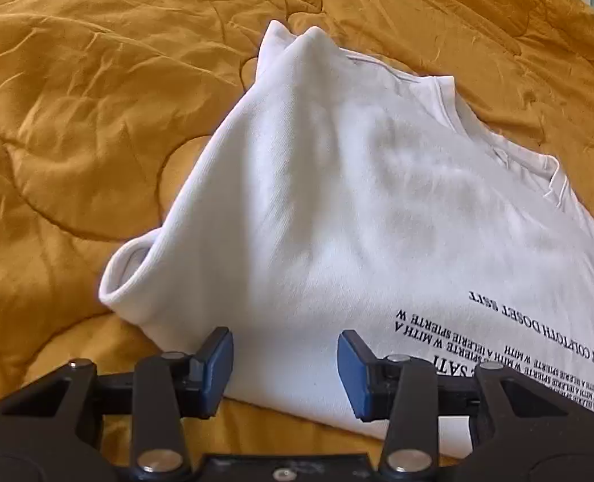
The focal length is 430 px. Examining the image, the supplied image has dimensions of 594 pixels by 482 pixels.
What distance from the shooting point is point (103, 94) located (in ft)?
0.556

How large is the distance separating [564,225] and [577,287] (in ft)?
0.291

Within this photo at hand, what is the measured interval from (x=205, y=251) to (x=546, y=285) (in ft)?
0.788

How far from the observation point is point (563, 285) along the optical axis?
0.916 ft

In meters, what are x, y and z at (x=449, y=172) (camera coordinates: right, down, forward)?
(0.108, -0.049, 0.286)

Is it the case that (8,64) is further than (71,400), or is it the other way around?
(8,64)

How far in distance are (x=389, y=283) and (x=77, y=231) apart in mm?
132

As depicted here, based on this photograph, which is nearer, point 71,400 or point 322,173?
point 71,400

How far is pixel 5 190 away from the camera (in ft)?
0.408

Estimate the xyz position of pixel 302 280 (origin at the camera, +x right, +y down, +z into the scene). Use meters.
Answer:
(0.002, 0.015, 0.166)

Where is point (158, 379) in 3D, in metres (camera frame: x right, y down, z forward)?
(-0.030, 0.030, 0.086)

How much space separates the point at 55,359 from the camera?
0.110m

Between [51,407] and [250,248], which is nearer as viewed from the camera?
[51,407]

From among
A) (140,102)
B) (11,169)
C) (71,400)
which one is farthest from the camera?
(140,102)

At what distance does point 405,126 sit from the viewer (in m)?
0.292

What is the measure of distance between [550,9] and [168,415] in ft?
3.370

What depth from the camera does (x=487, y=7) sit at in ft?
2.265

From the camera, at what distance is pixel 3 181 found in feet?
0.409

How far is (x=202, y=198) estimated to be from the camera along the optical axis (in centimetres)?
16.0

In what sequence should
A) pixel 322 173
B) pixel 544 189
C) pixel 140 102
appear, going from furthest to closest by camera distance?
1. pixel 544 189
2. pixel 322 173
3. pixel 140 102

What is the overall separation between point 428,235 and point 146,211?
0.492 ft

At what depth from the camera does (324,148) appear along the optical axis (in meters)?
0.224

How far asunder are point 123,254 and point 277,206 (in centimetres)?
6.9
